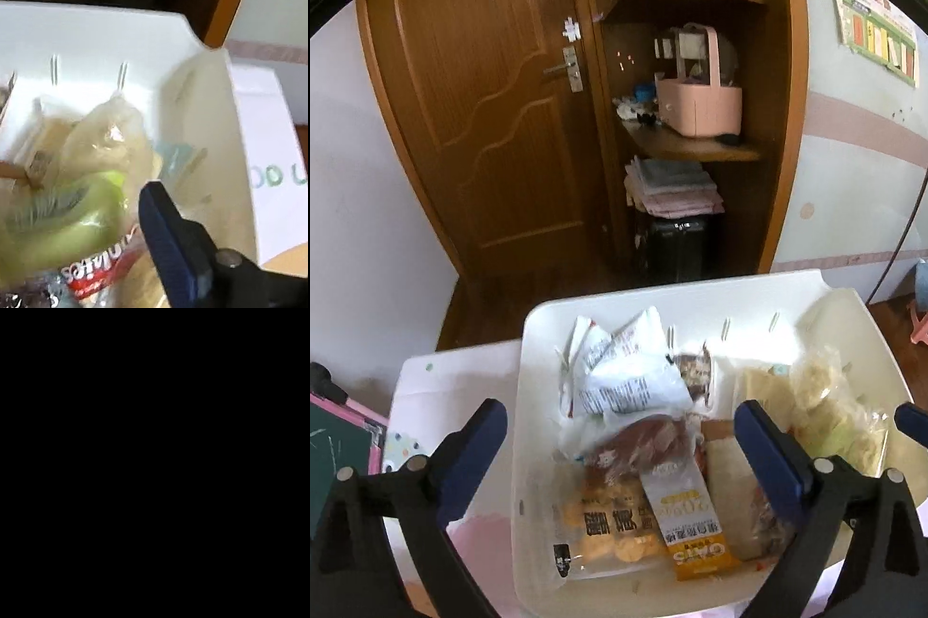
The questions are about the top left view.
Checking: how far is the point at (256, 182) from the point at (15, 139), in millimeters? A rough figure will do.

Best guess: 212 millimetres.

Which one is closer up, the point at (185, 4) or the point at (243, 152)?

The point at (243, 152), I think.

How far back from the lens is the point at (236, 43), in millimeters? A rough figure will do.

I'd say 861 millimetres.

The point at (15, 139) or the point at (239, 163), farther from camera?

The point at (15, 139), it's more distant.

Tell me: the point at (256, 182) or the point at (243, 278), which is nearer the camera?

The point at (243, 278).

